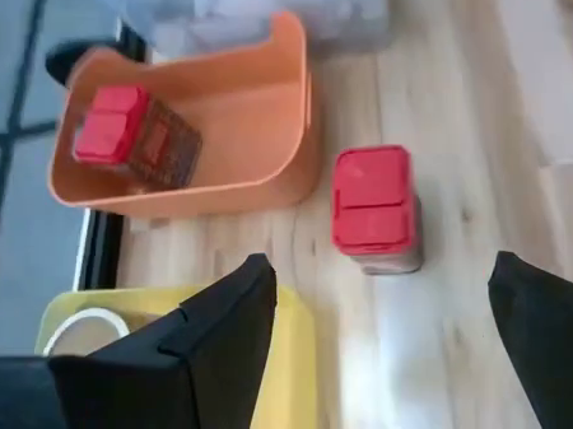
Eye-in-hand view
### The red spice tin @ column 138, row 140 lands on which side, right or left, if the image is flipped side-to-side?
right

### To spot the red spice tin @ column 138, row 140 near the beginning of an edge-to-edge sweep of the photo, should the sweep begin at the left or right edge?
left

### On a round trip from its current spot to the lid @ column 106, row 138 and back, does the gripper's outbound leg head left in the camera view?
yes

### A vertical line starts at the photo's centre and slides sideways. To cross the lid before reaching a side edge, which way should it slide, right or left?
left

